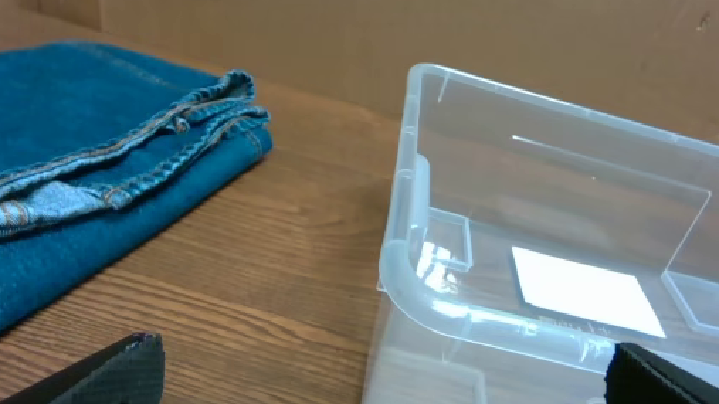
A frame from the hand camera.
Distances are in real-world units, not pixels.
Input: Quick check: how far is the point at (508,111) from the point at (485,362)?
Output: 259 millimetres.
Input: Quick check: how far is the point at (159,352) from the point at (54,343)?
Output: 206 millimetres.
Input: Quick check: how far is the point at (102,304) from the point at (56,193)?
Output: 71 millimetres.
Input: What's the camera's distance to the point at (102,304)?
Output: 285 millimetres.
